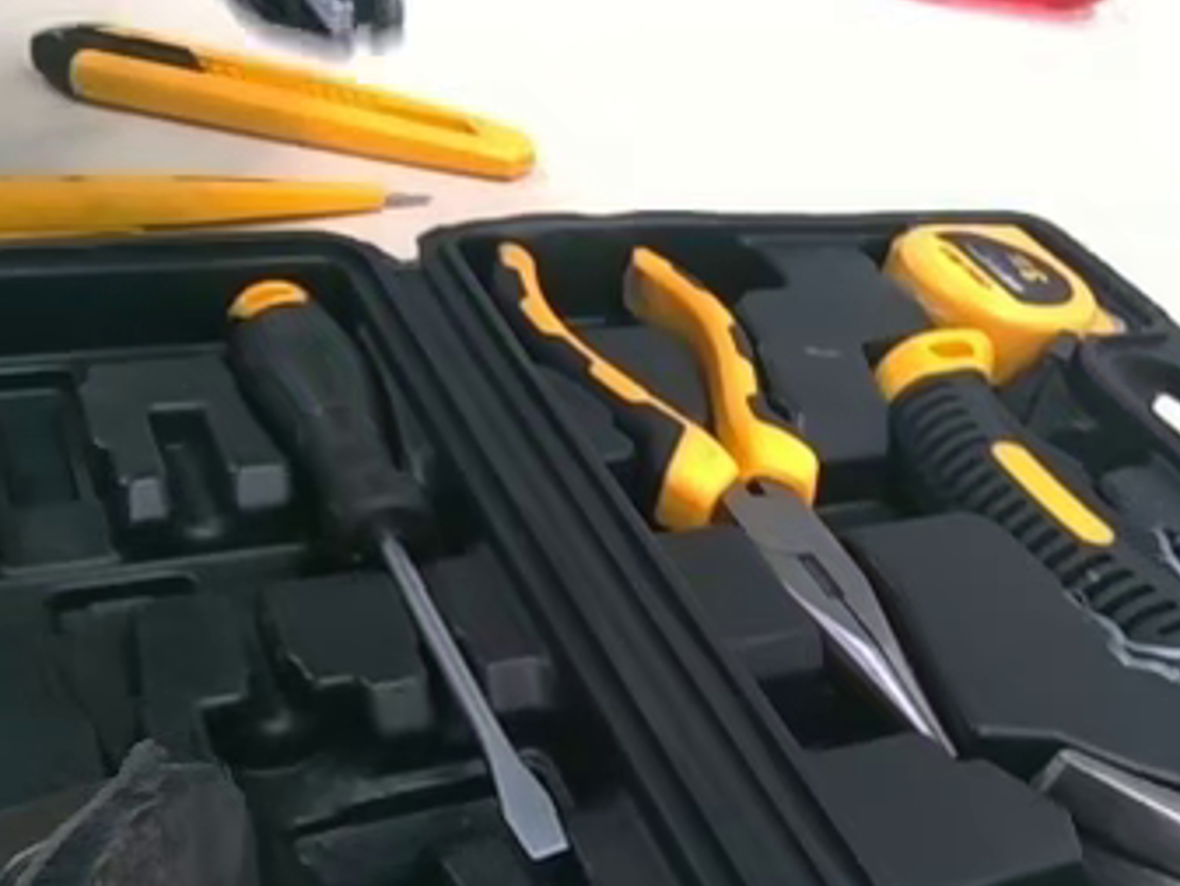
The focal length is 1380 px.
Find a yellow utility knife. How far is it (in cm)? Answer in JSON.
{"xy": [292, 110], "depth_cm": 39.8}
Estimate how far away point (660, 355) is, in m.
0.305
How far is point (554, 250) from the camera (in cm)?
32.5
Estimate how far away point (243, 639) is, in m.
0.223
